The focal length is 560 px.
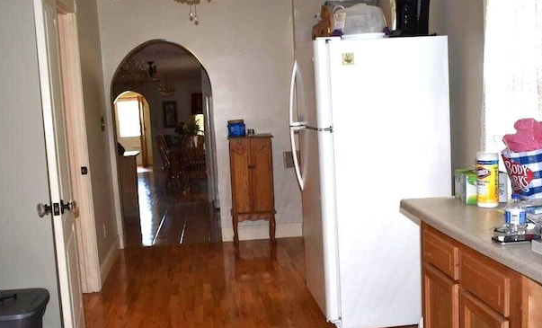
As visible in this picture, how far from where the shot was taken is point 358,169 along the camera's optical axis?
3321 millimetres

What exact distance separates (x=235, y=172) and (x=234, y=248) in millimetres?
773

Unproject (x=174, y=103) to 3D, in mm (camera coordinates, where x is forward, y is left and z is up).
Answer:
(15672, 2665, 1669)

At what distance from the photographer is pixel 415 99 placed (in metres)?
3.32

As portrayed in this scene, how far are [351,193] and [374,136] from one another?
363 millimetres

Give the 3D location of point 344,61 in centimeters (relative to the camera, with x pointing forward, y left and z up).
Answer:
(323, -42, 59)

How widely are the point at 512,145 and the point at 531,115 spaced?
497 mm

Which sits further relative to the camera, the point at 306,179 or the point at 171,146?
the point at 171,146

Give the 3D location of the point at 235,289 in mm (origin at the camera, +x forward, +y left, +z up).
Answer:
(4383, 279, -977)

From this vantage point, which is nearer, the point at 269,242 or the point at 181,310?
the point at 181,310

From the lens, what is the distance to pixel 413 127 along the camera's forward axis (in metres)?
3.33

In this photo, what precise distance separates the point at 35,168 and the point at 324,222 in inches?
66.6

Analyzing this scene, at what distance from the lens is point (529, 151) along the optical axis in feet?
6.82

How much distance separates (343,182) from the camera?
131 inches

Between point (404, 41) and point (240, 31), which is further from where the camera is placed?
point (240, 31)

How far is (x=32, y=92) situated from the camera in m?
3.16

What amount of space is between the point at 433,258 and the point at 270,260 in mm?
2945

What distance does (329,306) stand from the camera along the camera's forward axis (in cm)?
343

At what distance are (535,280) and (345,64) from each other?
1.91 meters

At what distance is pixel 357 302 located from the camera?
3.39 m

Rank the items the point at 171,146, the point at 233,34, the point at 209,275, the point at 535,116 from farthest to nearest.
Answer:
the point at 171,146, the point at 233,34, the point at 209,275, the point at 535,116

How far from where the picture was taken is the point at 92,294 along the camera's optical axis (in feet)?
14.6

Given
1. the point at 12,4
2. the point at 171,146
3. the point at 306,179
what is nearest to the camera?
the point at 12,4
